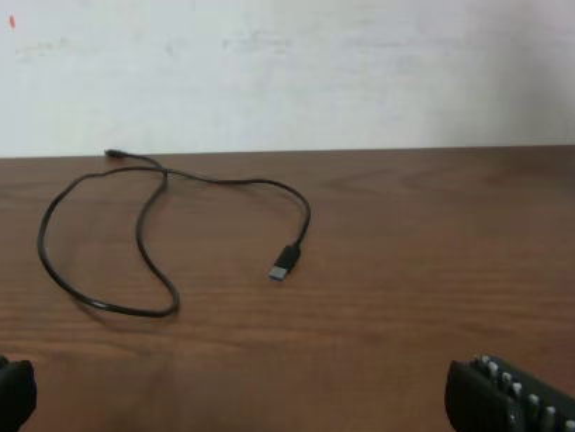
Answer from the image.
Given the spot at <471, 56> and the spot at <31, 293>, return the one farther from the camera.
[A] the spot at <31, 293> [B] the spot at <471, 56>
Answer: [B] the spot at <471, 56>
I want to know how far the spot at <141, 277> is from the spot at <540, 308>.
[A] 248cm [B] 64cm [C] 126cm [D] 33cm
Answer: [D] 33cm
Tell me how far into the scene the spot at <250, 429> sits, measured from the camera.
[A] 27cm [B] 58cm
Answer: [A] 27cm
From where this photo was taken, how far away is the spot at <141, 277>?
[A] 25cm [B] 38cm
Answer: [B] 38cm
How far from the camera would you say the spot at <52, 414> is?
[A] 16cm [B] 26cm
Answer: [B] 26cm
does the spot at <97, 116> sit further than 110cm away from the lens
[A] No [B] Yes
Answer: [A] No
